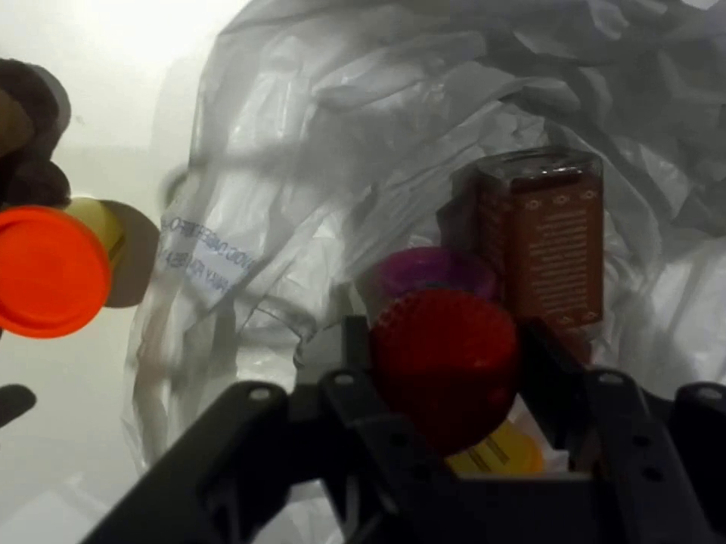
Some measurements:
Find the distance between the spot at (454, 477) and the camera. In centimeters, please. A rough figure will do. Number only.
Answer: 9
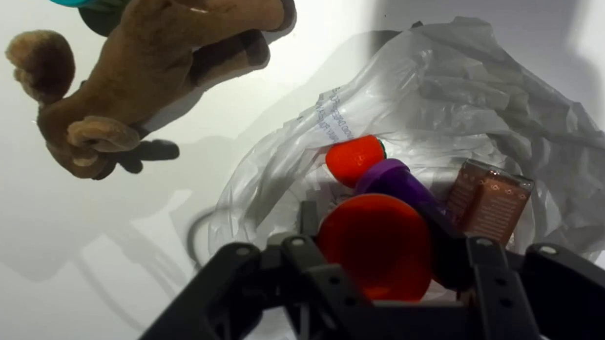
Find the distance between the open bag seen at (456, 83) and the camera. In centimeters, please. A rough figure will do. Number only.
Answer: 27
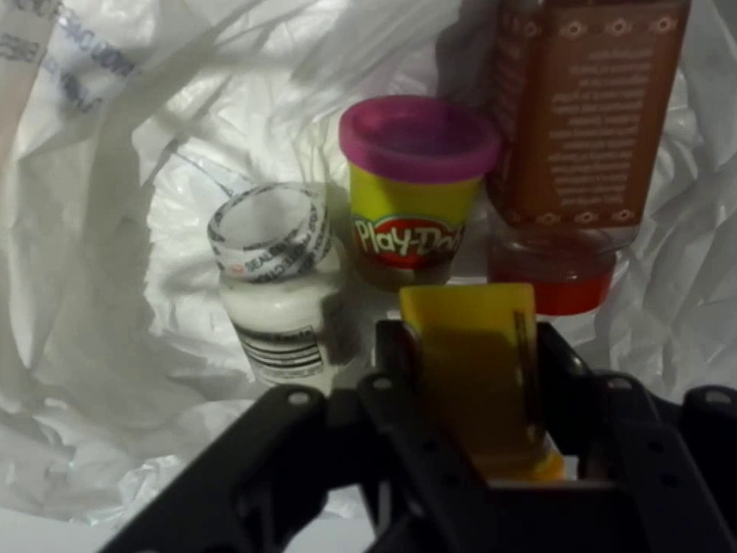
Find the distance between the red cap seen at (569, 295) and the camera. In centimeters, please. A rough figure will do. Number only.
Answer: 20
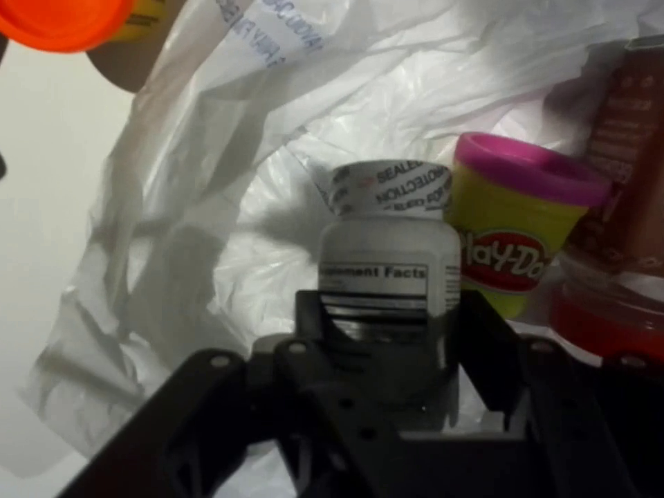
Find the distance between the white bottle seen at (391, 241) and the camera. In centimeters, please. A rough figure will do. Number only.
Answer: 15
